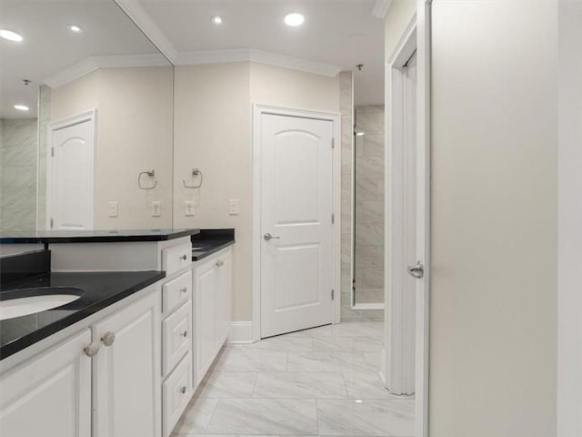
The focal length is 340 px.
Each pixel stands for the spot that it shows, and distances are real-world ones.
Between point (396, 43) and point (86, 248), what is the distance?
200cm

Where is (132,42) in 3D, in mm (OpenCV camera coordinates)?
(-1123, -1245, 2410)

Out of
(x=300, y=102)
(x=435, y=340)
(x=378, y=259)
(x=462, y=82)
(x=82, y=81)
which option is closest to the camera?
(x=462, y=82)

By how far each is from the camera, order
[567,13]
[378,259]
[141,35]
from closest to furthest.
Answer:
[567,13] → [141,35] → [378,259]

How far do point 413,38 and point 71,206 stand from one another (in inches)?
76.7

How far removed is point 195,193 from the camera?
3113 mm

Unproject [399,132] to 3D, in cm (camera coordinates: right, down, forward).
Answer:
(67, -53, 211)

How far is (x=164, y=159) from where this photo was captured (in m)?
2.93

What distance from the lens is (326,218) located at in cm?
339

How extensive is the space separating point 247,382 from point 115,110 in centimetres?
200

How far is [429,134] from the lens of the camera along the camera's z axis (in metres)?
1.22

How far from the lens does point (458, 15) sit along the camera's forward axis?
99 cm

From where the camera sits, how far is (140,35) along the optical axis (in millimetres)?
2504

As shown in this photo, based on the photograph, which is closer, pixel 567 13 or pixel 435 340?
pixel 567 13

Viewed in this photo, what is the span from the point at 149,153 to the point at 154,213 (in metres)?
0.49

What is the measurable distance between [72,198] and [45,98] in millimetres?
481

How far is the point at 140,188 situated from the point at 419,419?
7.63 feet

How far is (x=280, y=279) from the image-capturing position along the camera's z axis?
126 inches

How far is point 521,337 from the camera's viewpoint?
0.70 m

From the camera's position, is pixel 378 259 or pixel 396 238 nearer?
pixel 396 238

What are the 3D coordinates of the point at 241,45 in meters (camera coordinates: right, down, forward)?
(-0.43, -1.50, 2.97)

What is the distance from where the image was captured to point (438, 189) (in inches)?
45.3

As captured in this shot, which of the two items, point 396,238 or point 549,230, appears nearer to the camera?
point 549,230
